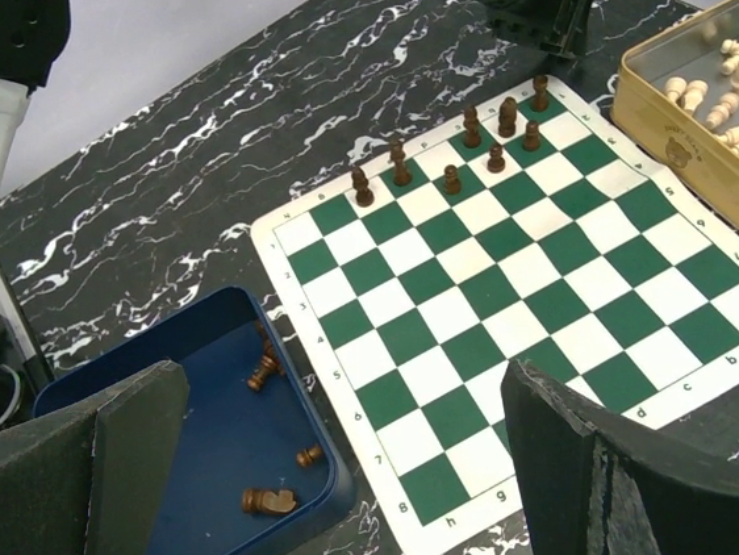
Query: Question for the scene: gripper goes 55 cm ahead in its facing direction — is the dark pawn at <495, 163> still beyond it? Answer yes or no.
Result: no
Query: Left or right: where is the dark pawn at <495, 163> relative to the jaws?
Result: right
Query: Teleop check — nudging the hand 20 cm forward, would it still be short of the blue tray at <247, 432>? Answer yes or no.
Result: no
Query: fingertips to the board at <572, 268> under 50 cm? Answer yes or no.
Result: yes
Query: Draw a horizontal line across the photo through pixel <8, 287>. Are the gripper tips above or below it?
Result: below
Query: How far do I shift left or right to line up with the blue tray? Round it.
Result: 8 cm to the left
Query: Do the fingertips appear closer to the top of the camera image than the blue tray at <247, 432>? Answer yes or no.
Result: yes
